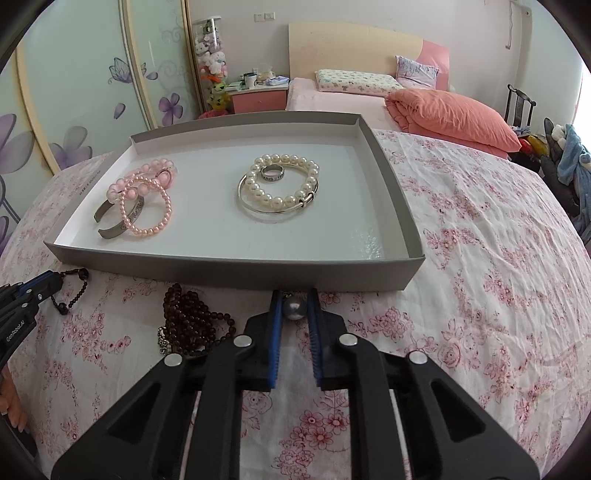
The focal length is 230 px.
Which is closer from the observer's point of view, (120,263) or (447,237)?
(120,263)

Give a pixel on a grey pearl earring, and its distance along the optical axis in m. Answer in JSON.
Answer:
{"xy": [294, 309], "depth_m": 0.118}

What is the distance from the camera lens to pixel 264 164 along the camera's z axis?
8.15 inches

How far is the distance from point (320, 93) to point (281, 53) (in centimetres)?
69.7

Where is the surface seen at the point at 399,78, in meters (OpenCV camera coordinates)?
(0.893, -1.380, 1.429)

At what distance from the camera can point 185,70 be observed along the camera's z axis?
1402 mm

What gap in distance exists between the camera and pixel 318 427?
3.30 inches

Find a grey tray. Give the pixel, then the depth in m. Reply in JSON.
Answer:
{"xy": [236, 268], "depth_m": 0.111}

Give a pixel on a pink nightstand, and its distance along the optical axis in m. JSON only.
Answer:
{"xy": [258, 98], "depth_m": 1.544}

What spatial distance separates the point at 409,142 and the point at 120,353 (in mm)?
377

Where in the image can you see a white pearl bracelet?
(282, 181)

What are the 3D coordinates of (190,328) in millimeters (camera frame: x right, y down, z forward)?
(-55, 47, 105)

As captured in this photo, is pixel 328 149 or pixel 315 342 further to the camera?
pixel 328 149

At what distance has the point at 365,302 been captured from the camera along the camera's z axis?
0.128 meters

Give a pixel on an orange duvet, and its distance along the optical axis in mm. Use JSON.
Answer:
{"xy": [447, 110], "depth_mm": 739}

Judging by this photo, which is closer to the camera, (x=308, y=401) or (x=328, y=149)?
(x=308, y=401)

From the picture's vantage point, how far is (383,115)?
109.3 centimetres

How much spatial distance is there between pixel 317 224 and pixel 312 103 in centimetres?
130.2

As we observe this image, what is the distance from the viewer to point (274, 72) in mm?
1628

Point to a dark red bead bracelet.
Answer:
(188,321)

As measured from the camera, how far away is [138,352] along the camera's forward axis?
0.105 meters

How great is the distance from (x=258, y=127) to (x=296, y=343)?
0.791 feet

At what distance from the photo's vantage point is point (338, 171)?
20.9cm
